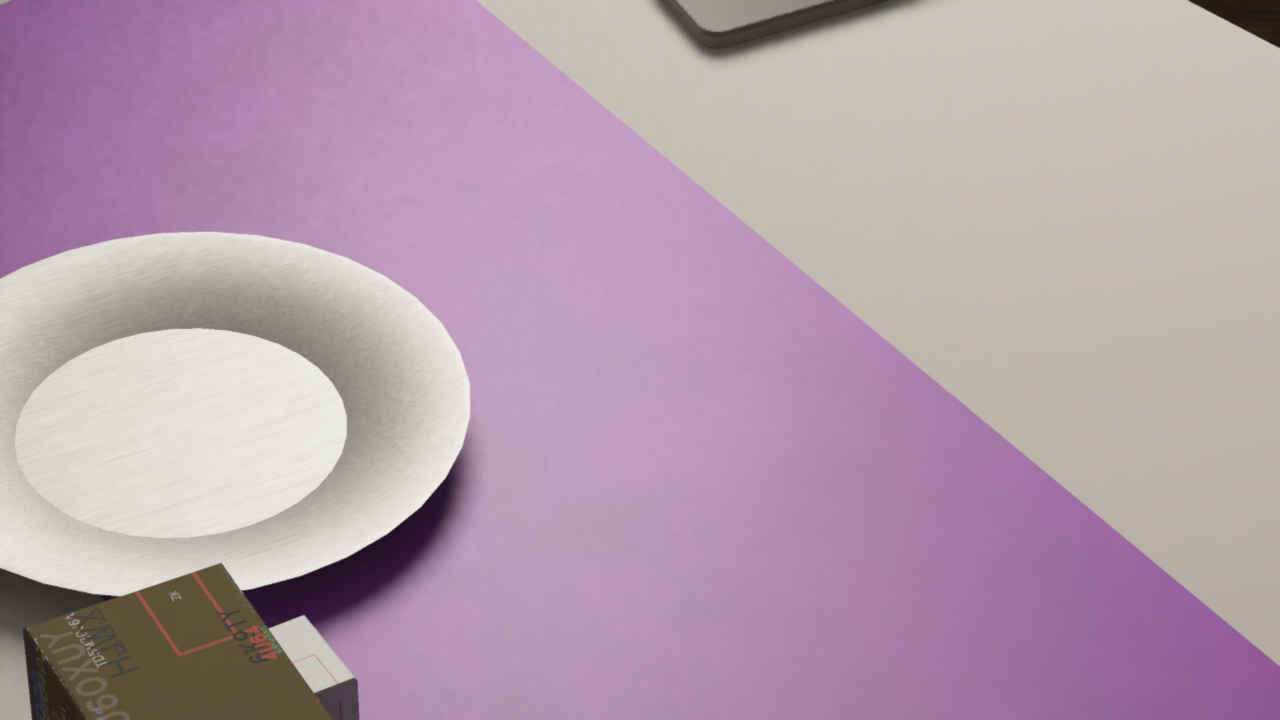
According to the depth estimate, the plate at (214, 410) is 6.1 ft from the camera.
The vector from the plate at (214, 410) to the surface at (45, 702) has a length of 1.2 ft.
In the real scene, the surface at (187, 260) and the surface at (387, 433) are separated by 0.4 ft, point to point.
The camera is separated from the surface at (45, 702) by 5.0 ft.
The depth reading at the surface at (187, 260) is 6.3 ft.
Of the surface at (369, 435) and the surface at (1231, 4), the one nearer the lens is the surface at (369, 435).
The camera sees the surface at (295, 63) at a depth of 6.7 ft.
